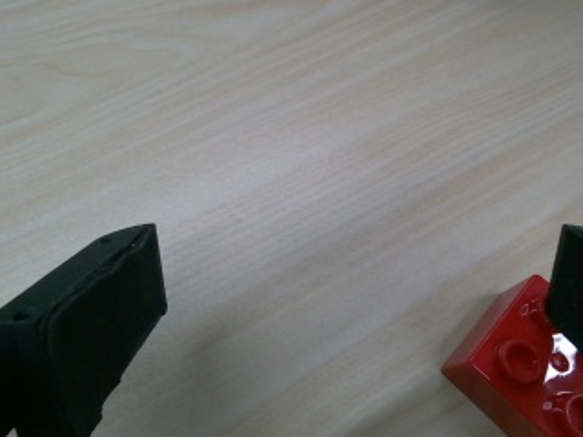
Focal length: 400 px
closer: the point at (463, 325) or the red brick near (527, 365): the red brick near (527, 365)
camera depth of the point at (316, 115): 14.6 centimetres
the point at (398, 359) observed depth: 10.8 centimetres
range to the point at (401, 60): 15.9 centimetres
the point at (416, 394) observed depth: 10.4 centimetres
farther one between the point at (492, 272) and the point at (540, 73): the point at (540, 73)
